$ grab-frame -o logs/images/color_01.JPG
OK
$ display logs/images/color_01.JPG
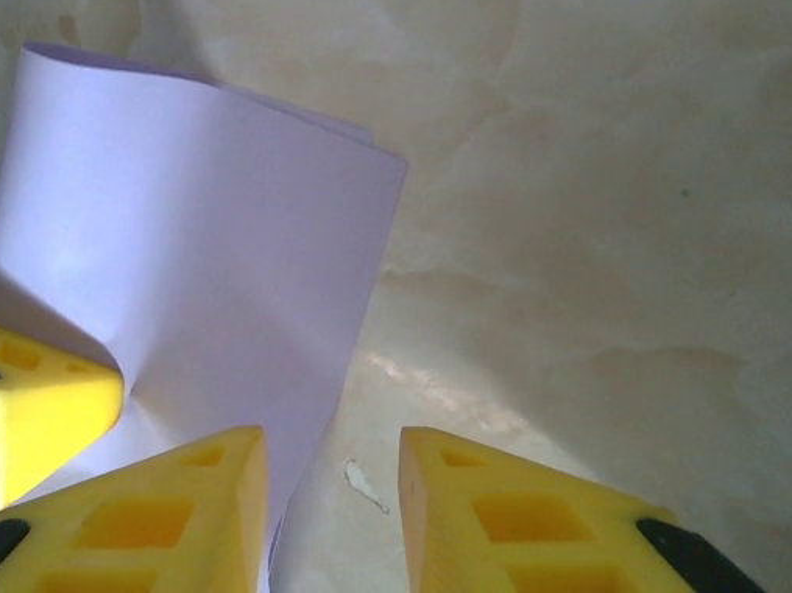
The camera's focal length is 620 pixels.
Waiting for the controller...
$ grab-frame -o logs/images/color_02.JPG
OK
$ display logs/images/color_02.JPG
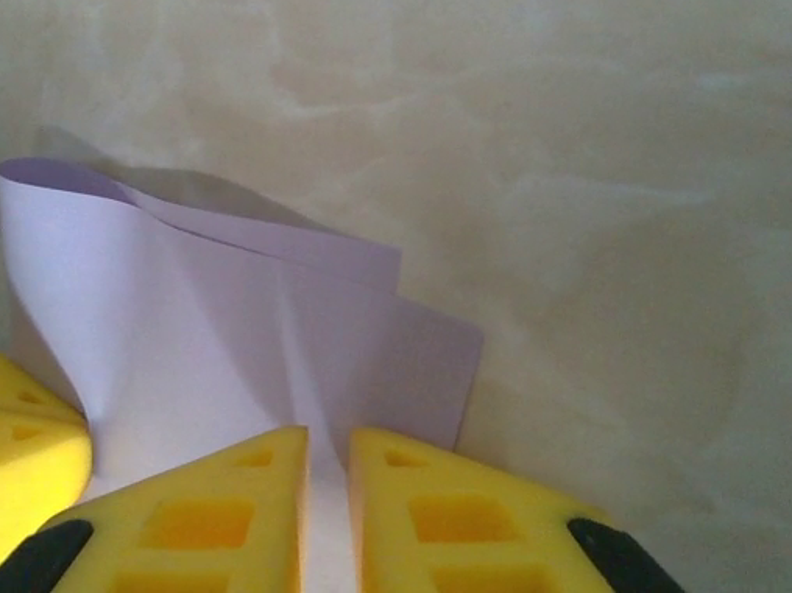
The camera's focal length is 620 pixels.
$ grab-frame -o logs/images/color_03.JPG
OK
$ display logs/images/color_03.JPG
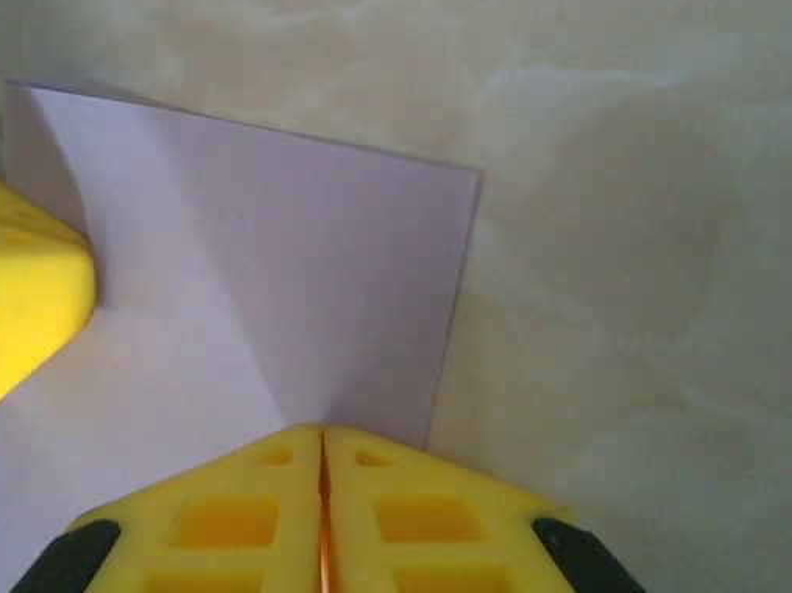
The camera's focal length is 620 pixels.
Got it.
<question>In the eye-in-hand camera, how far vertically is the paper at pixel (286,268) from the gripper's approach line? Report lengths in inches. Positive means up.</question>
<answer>1.0</answer>
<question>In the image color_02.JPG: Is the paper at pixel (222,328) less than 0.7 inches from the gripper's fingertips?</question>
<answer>No.</answer>
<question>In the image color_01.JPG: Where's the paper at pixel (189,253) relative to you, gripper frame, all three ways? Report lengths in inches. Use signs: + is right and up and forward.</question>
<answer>[-1.3, 0.2, 2.2]</answer>
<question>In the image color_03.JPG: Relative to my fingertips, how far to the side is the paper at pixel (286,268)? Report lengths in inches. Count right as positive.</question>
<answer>-0.3</answer>
